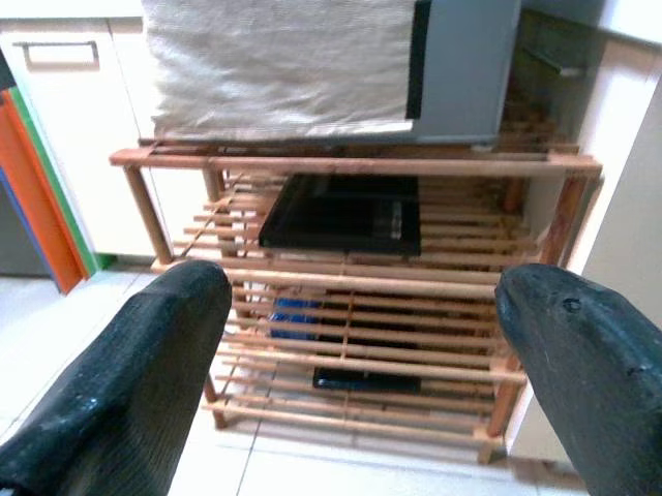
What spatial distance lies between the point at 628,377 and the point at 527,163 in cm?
45.9

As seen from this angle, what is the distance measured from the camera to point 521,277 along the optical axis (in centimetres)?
9.1

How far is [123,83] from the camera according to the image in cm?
100.6

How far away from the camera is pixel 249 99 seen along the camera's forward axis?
0.483m

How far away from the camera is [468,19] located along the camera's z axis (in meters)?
0.414

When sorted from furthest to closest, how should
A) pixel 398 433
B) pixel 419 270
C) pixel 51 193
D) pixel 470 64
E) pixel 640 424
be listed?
pixel 51 193
pixel 398 433
pixel 419 270
pixel 470 64
pixel 640 424

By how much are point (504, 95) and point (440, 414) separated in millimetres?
632

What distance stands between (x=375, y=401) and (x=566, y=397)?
86.2 cm

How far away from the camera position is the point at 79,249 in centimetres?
131.0

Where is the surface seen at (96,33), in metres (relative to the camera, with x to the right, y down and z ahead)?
(-0.534, -0.477, 0.951)

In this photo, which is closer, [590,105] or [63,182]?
[590,105]

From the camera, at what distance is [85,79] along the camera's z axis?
1.021 m

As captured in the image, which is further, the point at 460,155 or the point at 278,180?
the point at 278,180

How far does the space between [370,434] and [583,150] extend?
0.670 m

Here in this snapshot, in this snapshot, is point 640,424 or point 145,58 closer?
point 640,424

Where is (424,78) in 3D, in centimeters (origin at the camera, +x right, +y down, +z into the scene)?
(10.1, -17.7, 44.8)

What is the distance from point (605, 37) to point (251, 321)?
70.8 centimetres

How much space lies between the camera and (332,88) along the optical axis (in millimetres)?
464

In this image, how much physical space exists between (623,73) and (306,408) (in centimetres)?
79.2

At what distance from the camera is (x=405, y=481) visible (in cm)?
80.1

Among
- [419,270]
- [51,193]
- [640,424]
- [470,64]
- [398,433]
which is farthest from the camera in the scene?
[51,193]

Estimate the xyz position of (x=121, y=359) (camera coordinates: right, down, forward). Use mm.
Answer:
(-30, 17, 61)

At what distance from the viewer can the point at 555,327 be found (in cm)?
7.8
